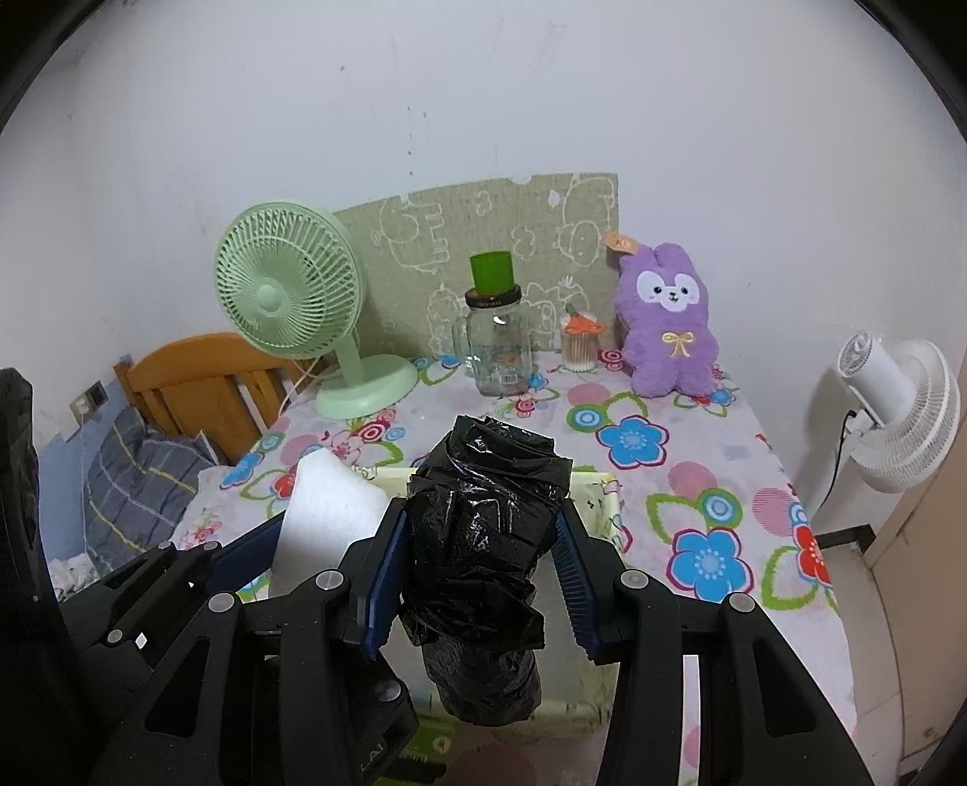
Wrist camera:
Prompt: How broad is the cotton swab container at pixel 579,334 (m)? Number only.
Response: 0.054

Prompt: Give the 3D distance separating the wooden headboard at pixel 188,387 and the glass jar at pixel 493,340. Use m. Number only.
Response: 0.874

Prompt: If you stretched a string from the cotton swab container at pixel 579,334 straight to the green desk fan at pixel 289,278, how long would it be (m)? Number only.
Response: 0.359

